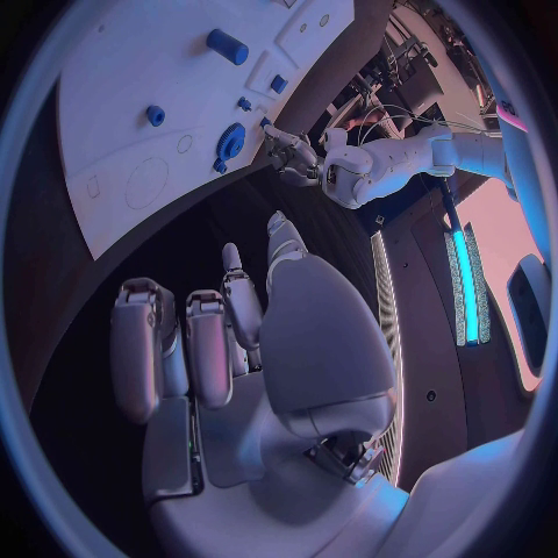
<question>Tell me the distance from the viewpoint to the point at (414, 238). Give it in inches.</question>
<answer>68.7 in.</answer>
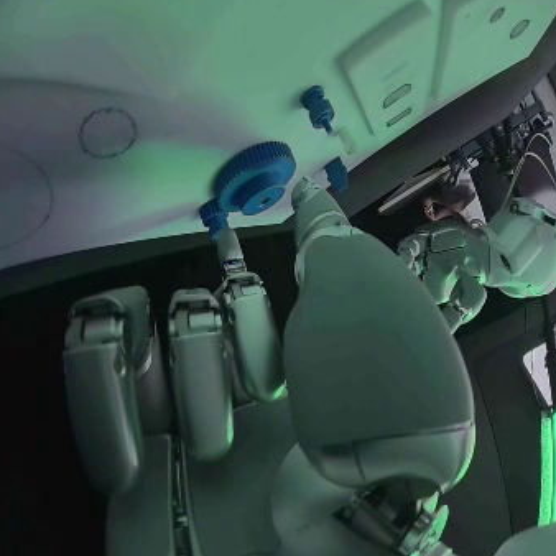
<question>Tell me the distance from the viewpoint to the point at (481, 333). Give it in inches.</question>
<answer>84.8 in.</answer>
